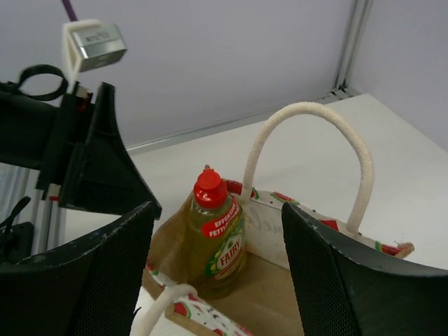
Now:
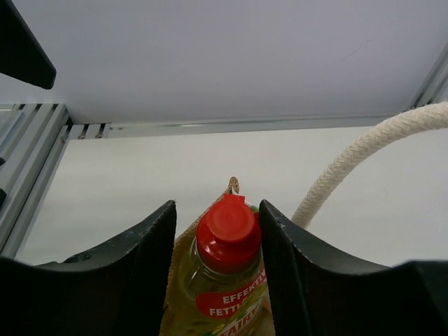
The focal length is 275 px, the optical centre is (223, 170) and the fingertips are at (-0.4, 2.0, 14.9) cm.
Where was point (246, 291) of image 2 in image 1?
[226, 218]
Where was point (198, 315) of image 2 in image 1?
[204, 239]
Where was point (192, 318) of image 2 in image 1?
[201, 242]
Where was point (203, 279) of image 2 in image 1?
[202, 216]
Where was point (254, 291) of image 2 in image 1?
[231, 219]
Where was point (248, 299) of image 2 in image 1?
[229, 224]
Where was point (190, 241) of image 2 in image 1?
[190, 203]
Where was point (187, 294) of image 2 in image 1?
[195, 229]
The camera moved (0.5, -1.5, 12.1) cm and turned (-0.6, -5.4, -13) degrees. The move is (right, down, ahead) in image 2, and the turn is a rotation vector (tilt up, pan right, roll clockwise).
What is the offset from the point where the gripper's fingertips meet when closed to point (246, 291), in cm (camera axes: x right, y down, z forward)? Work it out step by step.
In image 1: (226, 218)
Lens distortion: small
Without the rotation = (226, 218) rotated by (0.6, 5.4, 13) degrees = (241, 218)
Parallax in y = 218 - 291 = -73 px
Pixels from centre = 218 - 170 = 48 px
Depth = (focal length * move down - pixels from centre * move ahead) / parallax = (275 * (-1.5) - 48 * 12.1) / (-73) = (-412.5 - 580.8) / (-73) = -993.3 / (-73) = 13.6 cm
Right of the camera = (x - centre x) * depth / focal length = (246 - 223) * 13.6 / 275 = 1.1 cm
Down from the camera = (y - centre y) * depth / focal length = (291 - 170) * 13.6 / 275 = 6.0 cm
From the fingertips = (right, down, depth) - fingertips = (1.1, 6.0, 13.6) - (-0.4, 2.0, 14.9) = (1.5, 4.0, -1.3) cm
Between the fingers? maybe
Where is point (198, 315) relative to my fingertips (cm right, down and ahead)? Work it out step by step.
In image 1: (204, 239)
Lens distortion: small
Without the rotation = (204, 239) rotated by (0.6, 5.4, 13) degrees = (215, 233)
Parallax in y = 233 - 315 = -82 px
Pixels from centre = 233 - 170 = 63 px
Depth = (focal length * move down - pixels from centre * move ahead) / parallax = (275 * (-1.5) - 63 * 12.1) / (-82) = (-412.5 - 762.3) / (-82) = -1174.8 / (-82) = 14.3 cm
Right of the camera = (x - centre x) * depth / focal length = (198 - 223) * 14.3 / 275 = -1.3 cm
Down from the camera = (y - centre y) * depth / focal length = (315 - 170) * 14.3 / 275 = 7.5 cm
From the fingertips = (right, down, depth) - fingertips = (-1.3, 7.5, 14.3) - (-0.4, 2.0, 14.9) = (-0.9, 5.5, -0.6) cm
Between the fingers? no
